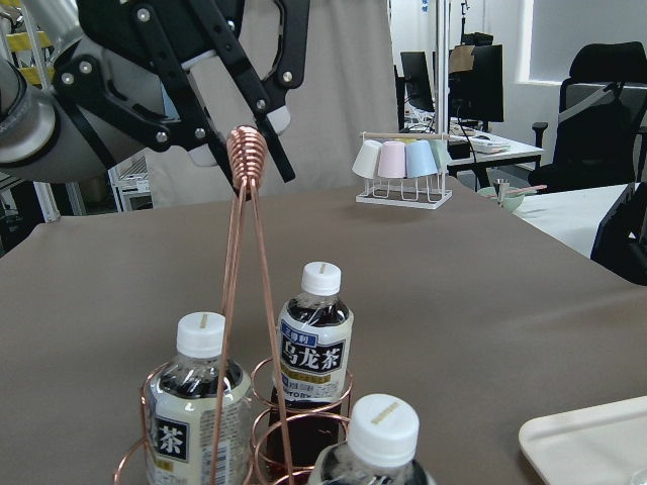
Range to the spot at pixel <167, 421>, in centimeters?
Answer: 28.3
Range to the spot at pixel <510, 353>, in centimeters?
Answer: 60.0
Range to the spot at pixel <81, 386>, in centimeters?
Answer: 60.9
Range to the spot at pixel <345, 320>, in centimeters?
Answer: 37.9
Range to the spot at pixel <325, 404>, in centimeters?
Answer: 38.9
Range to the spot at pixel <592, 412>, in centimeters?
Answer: 48.3
